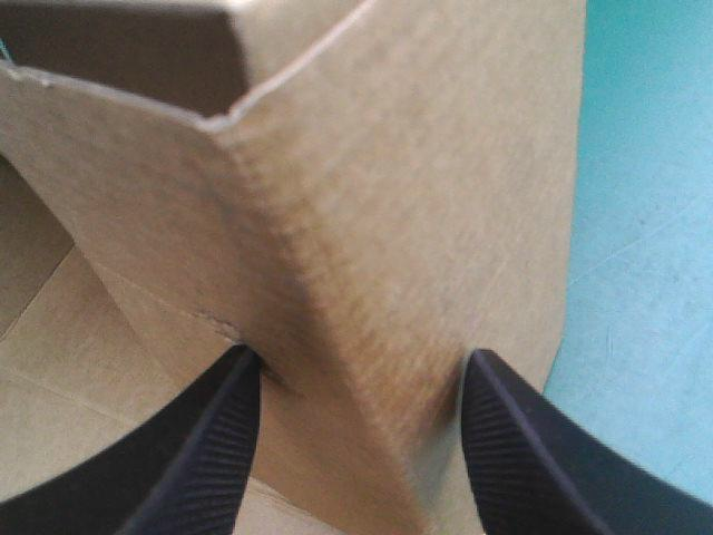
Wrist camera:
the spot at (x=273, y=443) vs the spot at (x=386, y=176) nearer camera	the spot at (x=386, y=176)
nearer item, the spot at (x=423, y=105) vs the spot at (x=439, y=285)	the spot at (x=423, y=105)
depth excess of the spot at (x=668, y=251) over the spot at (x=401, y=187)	15.1 cm
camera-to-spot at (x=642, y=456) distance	20.3 cm
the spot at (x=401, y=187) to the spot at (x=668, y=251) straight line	19.6 cm
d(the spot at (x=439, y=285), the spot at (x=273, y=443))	9.3 cm
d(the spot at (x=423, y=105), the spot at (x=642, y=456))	18.3 cm
